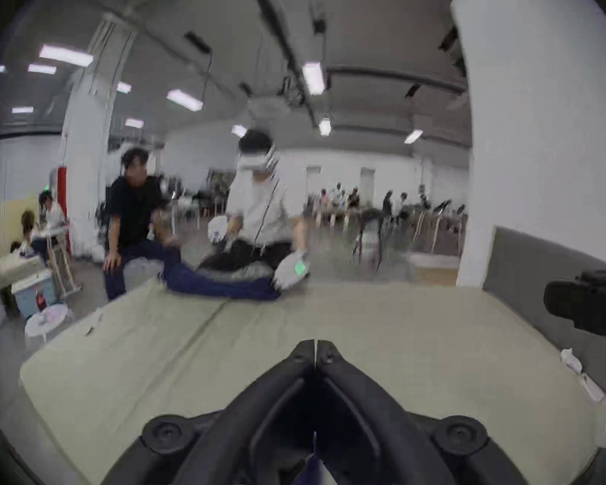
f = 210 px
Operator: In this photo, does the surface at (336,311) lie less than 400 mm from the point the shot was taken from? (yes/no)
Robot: no
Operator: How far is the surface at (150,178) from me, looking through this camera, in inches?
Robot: about 52.1 in
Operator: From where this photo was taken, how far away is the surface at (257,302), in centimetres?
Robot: about 86.5 cm
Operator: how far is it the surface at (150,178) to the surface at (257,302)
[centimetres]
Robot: about 129.3 cm
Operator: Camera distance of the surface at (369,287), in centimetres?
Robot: about 104.4 cm
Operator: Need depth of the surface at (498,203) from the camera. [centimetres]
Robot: about 100.0 cm
